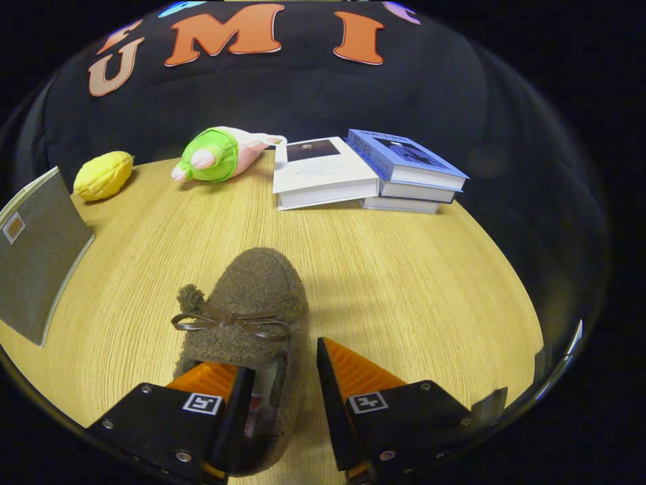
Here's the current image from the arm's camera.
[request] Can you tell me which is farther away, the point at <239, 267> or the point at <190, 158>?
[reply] the point at <190, 158>
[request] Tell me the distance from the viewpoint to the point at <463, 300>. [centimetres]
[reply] 23.9 centimeters
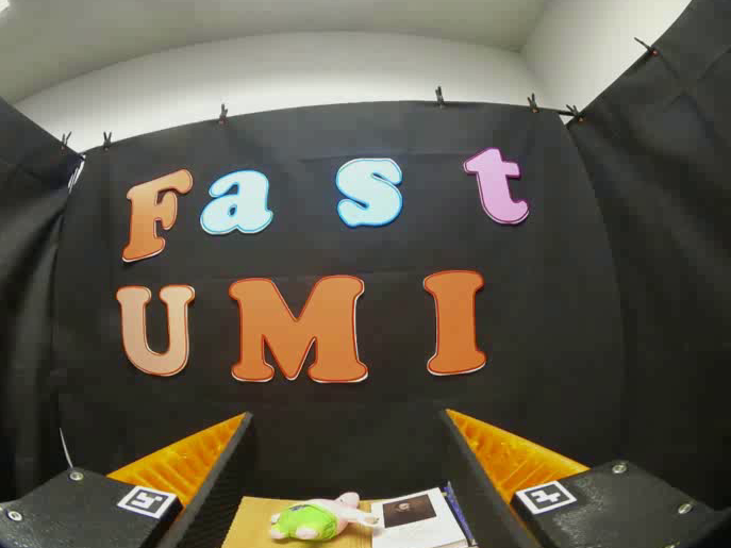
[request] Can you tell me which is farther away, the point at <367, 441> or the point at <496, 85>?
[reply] the point at <496, 85>
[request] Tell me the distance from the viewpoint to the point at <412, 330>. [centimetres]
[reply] 87.7 centimeters
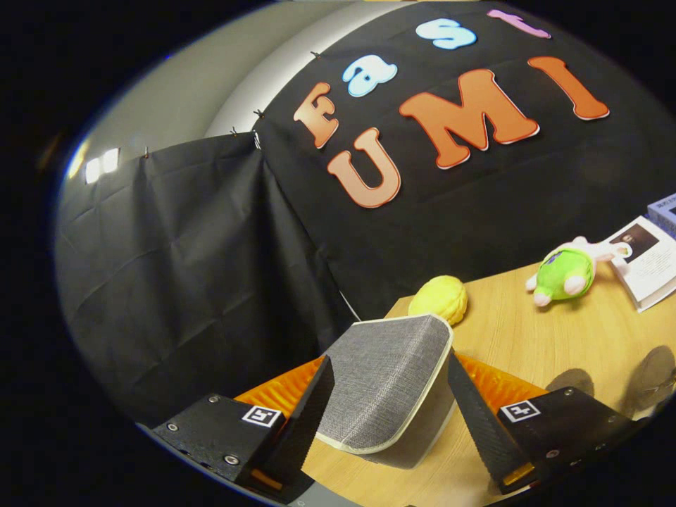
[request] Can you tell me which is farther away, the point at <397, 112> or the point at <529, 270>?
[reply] the point at <397, 112>
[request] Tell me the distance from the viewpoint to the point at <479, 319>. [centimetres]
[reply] 44.0 centimeters
